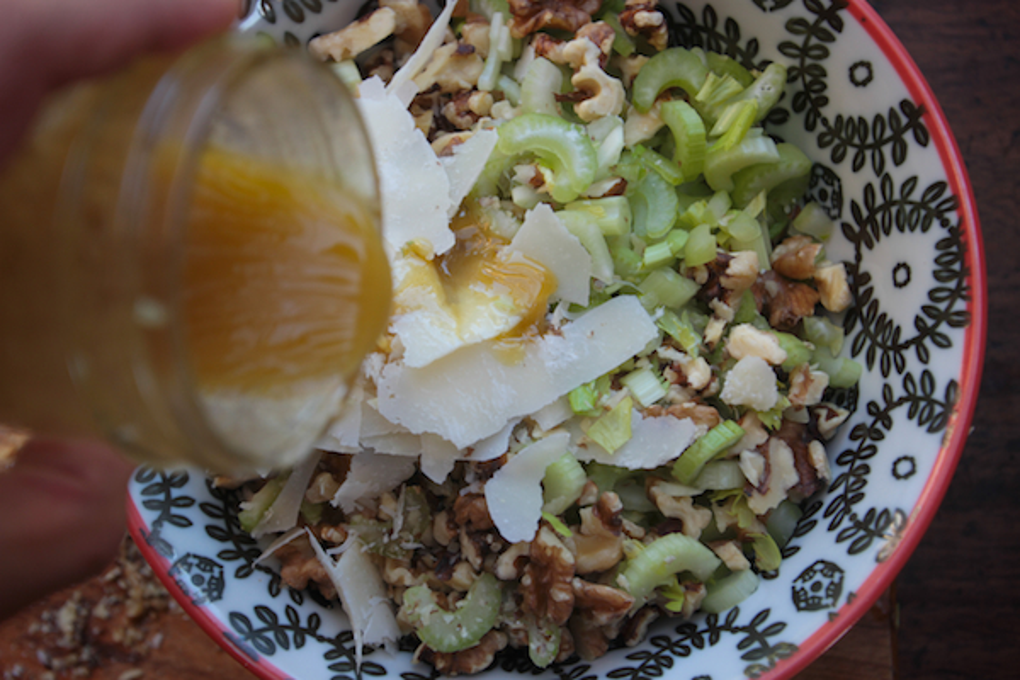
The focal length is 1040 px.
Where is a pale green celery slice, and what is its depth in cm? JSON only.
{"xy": [667, 563], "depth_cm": 22.9}
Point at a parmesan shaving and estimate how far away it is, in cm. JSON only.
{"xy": [522, 488], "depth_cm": 22.7}
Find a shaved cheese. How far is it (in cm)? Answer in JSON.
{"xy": [521, 385], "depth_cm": 23.0}
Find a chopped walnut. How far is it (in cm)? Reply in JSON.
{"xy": [548, 578], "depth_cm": 23.1}
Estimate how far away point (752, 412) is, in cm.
24.0
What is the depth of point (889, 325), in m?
0.242
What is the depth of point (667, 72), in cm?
25.1
